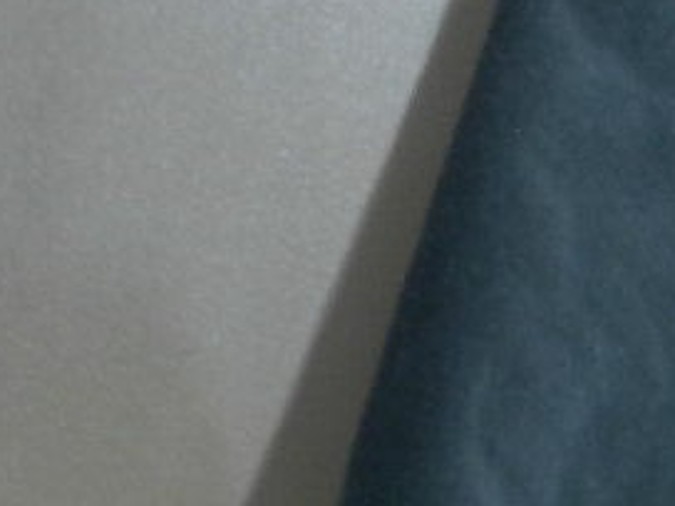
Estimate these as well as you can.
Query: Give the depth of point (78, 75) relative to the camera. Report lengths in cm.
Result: 13.1 cm
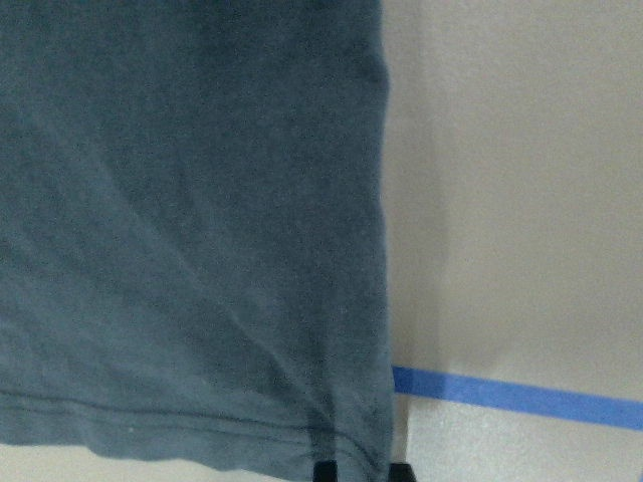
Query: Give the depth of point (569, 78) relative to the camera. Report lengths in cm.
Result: 11.4 cm
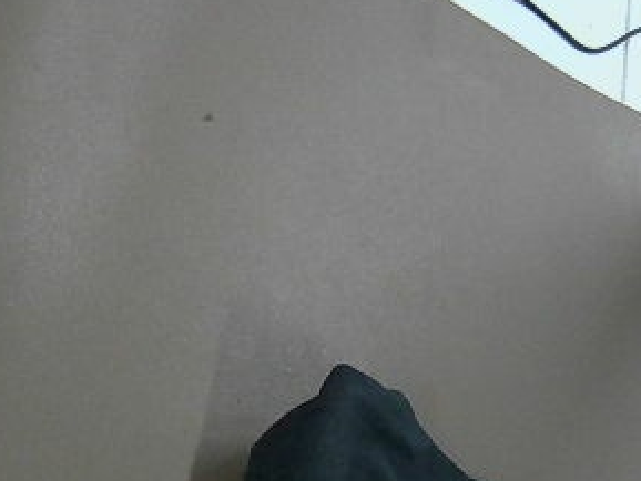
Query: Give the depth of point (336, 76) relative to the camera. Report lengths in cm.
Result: 39.9 cm
